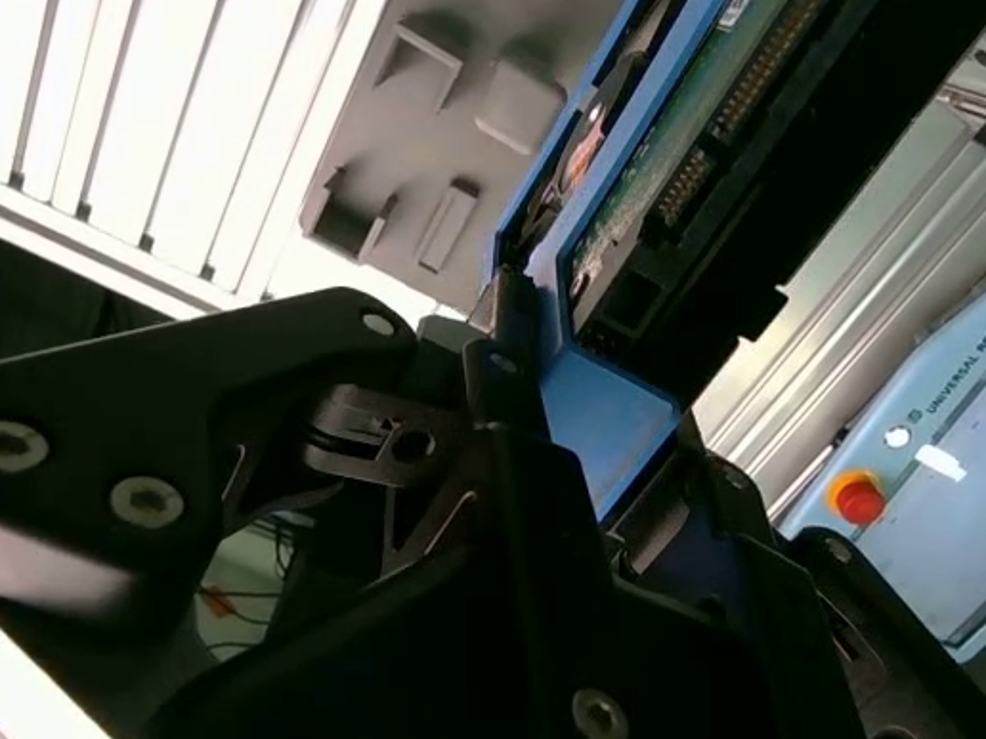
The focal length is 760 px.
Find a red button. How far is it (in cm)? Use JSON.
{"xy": [860, 501], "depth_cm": 50.1}
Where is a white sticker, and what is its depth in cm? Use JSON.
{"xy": [728, 21], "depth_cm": 13.2}
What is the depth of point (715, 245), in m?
0.12
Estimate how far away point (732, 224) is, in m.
0.12
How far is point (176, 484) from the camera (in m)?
0.07
